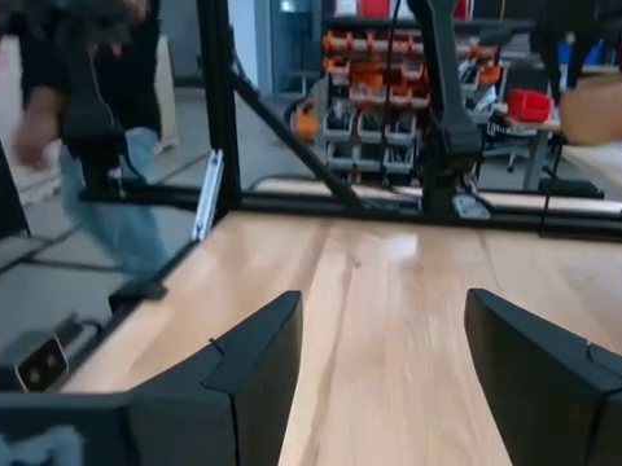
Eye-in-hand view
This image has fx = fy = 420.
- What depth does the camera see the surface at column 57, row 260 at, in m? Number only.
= 2.338
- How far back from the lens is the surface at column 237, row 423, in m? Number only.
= 0.061
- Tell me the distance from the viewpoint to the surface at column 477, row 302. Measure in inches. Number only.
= 3.8
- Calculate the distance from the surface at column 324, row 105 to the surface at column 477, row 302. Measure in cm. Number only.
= 243.6
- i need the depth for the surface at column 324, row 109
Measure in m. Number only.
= 2.411
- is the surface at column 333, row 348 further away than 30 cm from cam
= Yes
